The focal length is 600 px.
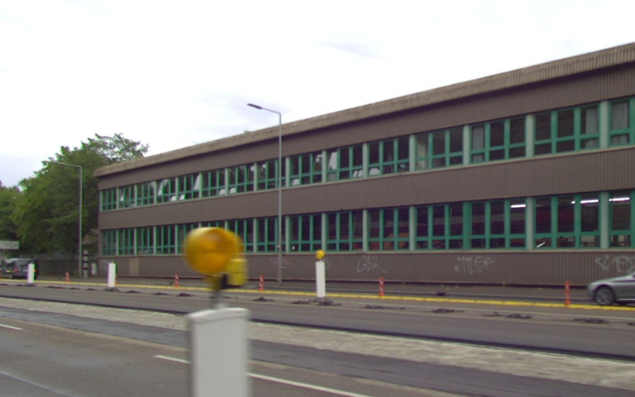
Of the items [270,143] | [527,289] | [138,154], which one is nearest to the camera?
[527,289]

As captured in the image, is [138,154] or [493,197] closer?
[493,197]

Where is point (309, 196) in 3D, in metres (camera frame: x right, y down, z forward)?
(-0.44, -0.11, 39.49)

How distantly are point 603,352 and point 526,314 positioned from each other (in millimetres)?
6100

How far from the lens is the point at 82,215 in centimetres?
6162

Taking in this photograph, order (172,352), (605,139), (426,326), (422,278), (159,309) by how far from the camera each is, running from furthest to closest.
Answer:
(422,278), (605,139), (159,309), (426,326), (172,352)

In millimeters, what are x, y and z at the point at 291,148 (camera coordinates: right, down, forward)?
(-1676, -3237, 41209)

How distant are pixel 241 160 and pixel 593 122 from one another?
26.2 metres

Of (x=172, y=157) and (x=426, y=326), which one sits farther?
(x=172, y=157)

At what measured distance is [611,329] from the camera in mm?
10306

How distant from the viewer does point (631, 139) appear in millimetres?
24791

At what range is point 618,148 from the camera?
82.4 ft

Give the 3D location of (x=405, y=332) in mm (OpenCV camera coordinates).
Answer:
(1712, 2514, 11400)

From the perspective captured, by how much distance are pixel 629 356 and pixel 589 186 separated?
1963 centimetres

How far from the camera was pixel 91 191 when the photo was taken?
209 feet

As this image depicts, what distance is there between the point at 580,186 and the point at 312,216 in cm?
1802

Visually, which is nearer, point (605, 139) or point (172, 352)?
point (172, 352)

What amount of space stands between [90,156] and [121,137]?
3560 mm

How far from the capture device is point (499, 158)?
36.1 metres

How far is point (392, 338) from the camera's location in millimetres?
11047

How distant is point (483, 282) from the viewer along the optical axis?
29.4 metres

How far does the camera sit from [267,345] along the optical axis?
10.8 m

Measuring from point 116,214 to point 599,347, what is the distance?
5610 cm
